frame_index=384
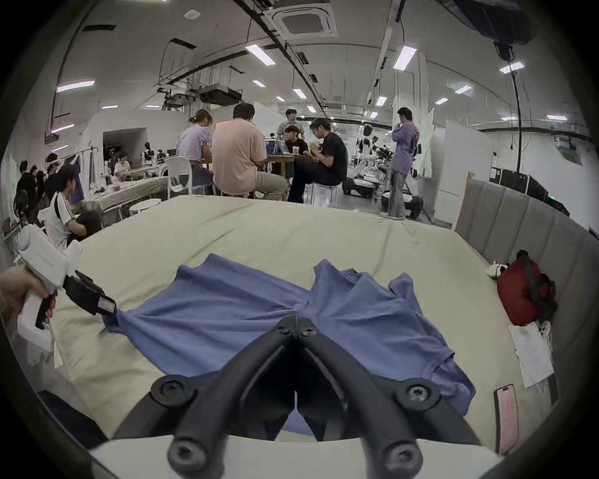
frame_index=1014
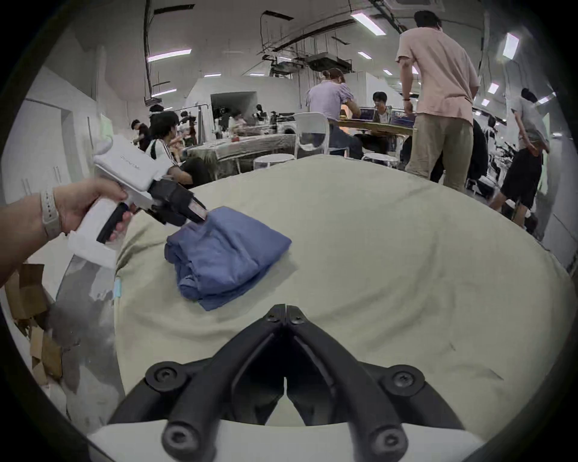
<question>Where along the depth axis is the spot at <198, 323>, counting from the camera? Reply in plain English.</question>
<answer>The spot at <198, 323> lies at roughly 18 centimeters from the camera.</answer>
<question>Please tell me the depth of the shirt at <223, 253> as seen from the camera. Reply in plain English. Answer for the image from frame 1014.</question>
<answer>Along the camera's viewing axis, the shirt at <223, 253> is 24 centimeters out.</answer>
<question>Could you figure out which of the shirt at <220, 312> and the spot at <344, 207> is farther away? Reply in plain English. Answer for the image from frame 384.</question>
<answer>As for the shirt at <220, 312> and the spot at <344, 207>, the farther away is the spot at <344, 207>.</answer>
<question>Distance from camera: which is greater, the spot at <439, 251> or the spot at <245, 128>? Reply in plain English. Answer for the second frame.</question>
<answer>Checking the spot at <439, 251> against the spot at <245, 128>, the farther from the camera turns out to be the spot at <245, 128>.</answer>
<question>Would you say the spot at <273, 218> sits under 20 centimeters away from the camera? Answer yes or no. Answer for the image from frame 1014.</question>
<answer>No.</answer>
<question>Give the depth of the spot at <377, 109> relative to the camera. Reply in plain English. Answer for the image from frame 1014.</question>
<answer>In camera coordinates, the spot at <377, 109> has a depth of 172 centimeters.</answer>
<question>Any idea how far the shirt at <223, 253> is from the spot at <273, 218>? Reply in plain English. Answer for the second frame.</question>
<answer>The shirt at <223, 253> and the spot at <273, 218> sit about 18 centimeters from each other.</answer>
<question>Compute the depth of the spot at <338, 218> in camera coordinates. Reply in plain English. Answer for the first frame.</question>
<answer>The scene depth at the spot at <338, 218> is 83 centimeters.</answer>
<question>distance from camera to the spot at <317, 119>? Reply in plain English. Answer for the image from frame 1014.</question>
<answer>The scene depth at the spot at <317, 119> is 126 centimeters.</answer>
